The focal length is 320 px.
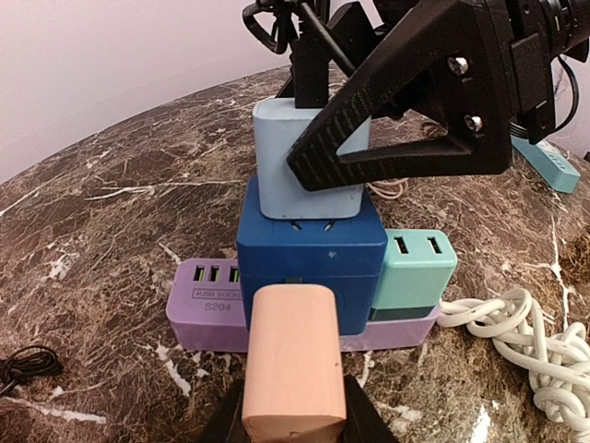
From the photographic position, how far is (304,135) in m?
0.099

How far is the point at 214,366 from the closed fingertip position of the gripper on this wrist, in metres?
0.095

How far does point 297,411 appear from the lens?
6.6cm

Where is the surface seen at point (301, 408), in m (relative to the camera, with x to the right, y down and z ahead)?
(0.003, 0.044, 0.066)

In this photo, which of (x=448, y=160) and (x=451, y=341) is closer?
(x=448, y=160)

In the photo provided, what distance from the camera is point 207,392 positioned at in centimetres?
15.8

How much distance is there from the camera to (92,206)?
0.913 feet

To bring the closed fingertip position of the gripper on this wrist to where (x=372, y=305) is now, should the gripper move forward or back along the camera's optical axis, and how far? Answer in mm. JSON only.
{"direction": "forward", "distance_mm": 57}

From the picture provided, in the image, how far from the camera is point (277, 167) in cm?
10.9

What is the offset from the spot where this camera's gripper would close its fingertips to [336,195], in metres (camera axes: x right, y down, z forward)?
(0.016, -0.064, 0.024)

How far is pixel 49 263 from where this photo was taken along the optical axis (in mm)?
220

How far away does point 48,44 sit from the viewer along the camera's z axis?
31.0 cm

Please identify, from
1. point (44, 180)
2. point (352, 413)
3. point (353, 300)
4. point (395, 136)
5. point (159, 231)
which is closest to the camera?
point (352, 413)

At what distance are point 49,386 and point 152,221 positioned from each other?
0.537ft

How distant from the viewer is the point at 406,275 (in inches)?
5.37

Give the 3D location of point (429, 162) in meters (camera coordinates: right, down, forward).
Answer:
(0.049, -0.021, 0.100)

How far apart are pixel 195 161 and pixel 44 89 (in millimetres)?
281

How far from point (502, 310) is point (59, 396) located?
0.950 ft

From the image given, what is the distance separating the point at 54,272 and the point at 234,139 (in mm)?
254

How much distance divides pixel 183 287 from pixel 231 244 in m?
0.076

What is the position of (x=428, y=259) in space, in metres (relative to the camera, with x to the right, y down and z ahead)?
(0.064, 0.017, 0.134)

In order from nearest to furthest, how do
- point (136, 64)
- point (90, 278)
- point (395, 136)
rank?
1. point (90, 278)
2. point (395, 136)
3. point (136, 64)

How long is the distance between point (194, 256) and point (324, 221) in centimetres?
14.4

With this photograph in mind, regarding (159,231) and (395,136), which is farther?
(395,136)

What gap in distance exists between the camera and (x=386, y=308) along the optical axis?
0.151 m

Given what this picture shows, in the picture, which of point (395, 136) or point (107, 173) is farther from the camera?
point (395, 136)

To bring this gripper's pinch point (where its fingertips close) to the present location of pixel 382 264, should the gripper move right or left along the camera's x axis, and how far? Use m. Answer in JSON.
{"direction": "right", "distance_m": 0.035}
